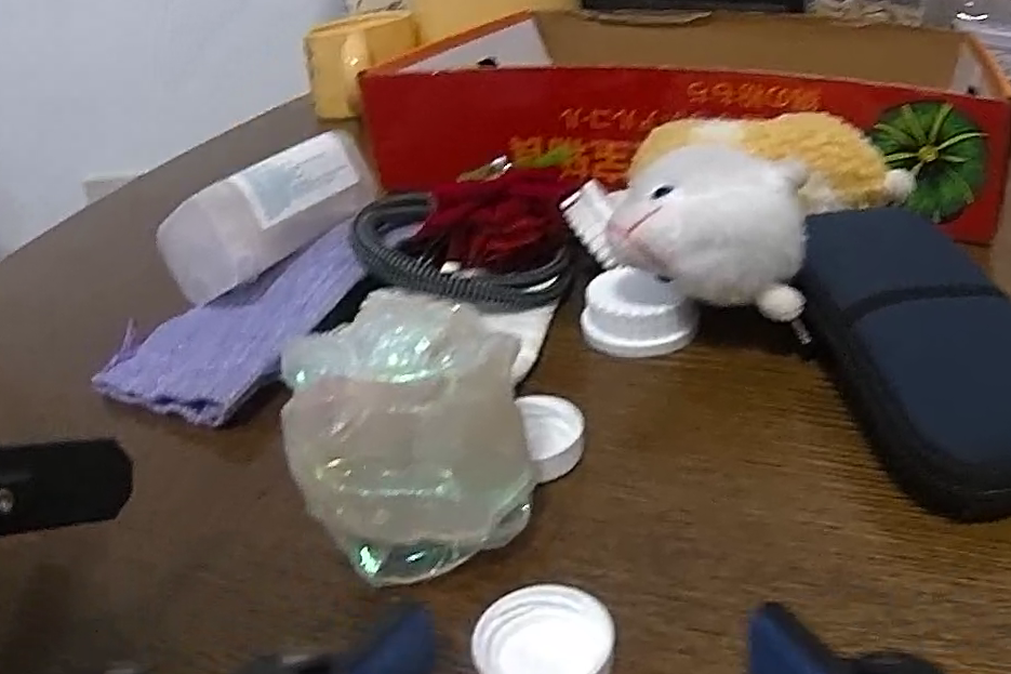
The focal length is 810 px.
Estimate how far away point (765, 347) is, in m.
0.267
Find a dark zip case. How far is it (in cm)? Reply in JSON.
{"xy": [948, 362], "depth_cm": 20.7}
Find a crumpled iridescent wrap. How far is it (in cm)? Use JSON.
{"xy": [408, 449], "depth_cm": 17.0}
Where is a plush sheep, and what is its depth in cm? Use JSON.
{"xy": [721, 222], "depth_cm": 22.9}
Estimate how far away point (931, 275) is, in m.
0.236
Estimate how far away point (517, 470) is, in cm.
18.8
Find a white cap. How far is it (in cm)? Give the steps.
Location: (545, 662)
Edge pixels: (469, 645), (614, 655)
Apparent size = √((614 - 469)² + (655 - 645)²) = 145 px
Physical size ≈ 3.1 cm
Depth = focal length · physical size / apparent size = 810 · 3.1 / 145 = 17.3 cm
